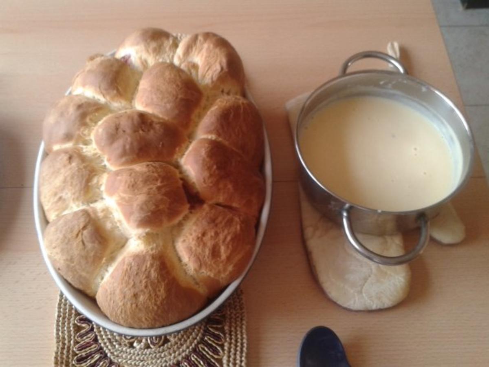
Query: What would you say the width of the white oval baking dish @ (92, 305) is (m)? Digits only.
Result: 0.274
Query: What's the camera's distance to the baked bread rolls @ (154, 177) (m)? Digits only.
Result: 0.696
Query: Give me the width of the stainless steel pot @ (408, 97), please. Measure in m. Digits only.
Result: 0.215
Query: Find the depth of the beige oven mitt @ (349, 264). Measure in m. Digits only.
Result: 0.788
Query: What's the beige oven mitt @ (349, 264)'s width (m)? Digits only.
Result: 0.178
